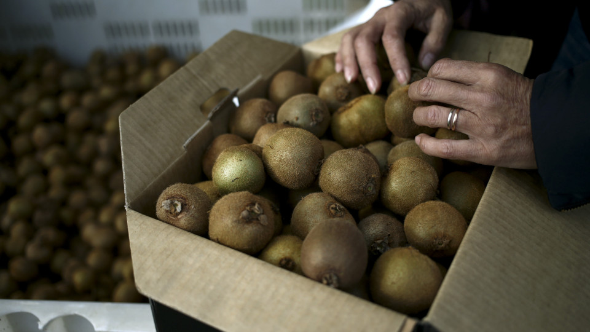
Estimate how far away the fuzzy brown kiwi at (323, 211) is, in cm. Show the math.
Edges: (290, 229), (348, 210)
True span ≈ 5.2 cm
Apparent span = √((348 − 290)² + (229 − 210)²) = 61 px
Focal length ≈ 480 px
Distance = focal length × true span / apparent span = 480 × 5.2 / 61 = 40.9 cm
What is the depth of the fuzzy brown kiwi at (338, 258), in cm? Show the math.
Edges: (335, 218), (335, 288)
True span ≈ 5.2 cm
Apparent span = 288 − 218 = 70 px
Distance = focal length × true span / apparent span = 480 × 5.2 / 70 = 35.7 cm
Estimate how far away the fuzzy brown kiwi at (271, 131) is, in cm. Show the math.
Edges: (252, 143), (291, 126)
True span ≈ 4.4 cm
Apparent span = √((291 − 252)² + (143 − 126)²) = 43 px
Distance = focal length × true span / apparent span = 480 × 4.4 / 43 = 49.1 cm
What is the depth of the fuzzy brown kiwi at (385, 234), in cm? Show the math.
Edges: (365, 238), (402, 223)
True span ≈ 3.5 cm
Apparent span = √((402 − 365)² + (238 − 223)²) = 40 px
Distance = focal length × true span / apparent span = 480 × 3.5 / 40 = 42.0 cm
